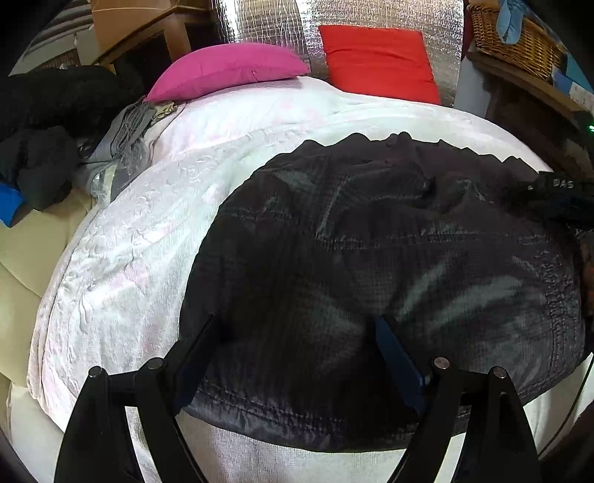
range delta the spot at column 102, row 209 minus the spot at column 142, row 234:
106 mm.
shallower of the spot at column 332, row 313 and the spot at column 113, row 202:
The spot at column 332, row 313.
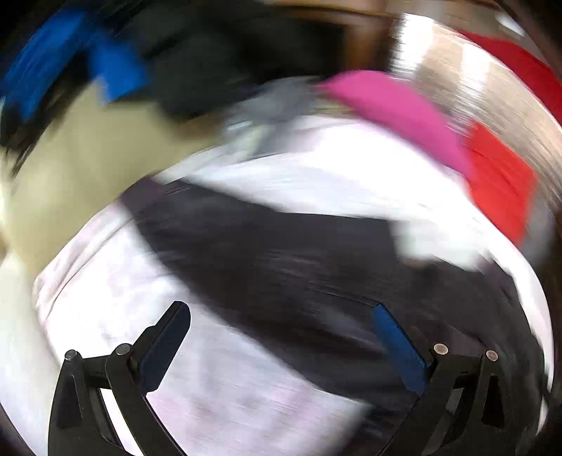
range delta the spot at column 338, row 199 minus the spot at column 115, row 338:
187 mm.
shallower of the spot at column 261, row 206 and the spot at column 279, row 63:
The spot at column 261, row 206.
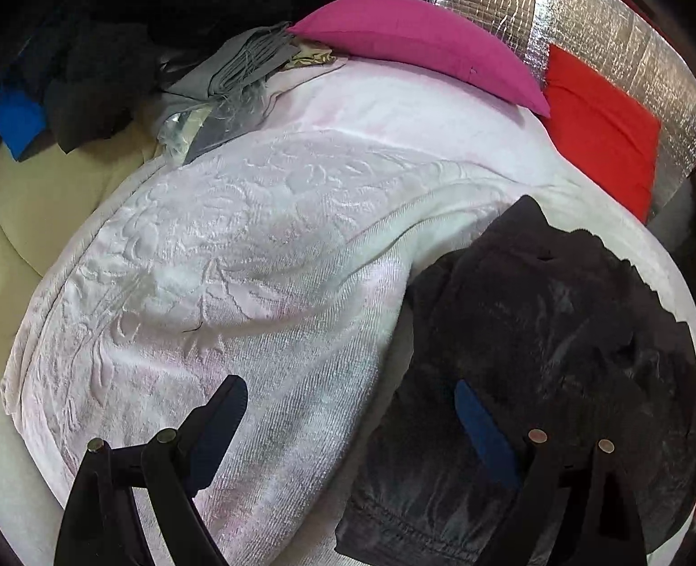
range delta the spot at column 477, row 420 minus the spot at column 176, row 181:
-209 mm.
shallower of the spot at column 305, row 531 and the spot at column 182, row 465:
The spot at column 182, row 465.
